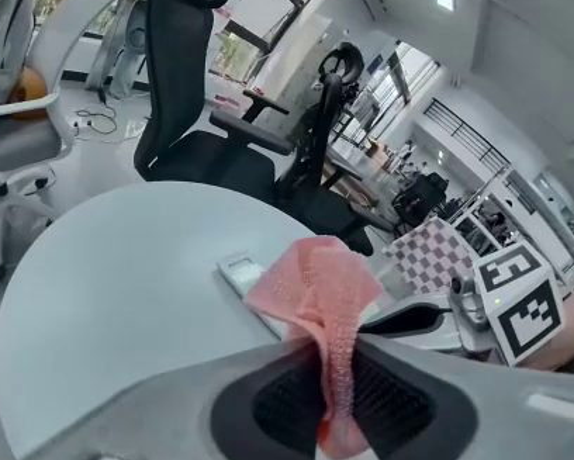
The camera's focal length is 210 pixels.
Query: What's the depth of the cloth seen at (318, 293) in this frame, in inches?
Result: 3.9
Query: how far away is the point at (169, 207) from the cloth seen at (318, 293)
[inches]
Result: 10.8
Query: The point at (158, 356) nearer to the lens than the point at (410, 353)?
Result: No.
Query: What's the z-distance of the point at (169, 207) from the camera, in inches?
Result: 11.6
Query: In this picture, how far from the camera is the point at (251, 56), in inches?
Result: 110.5
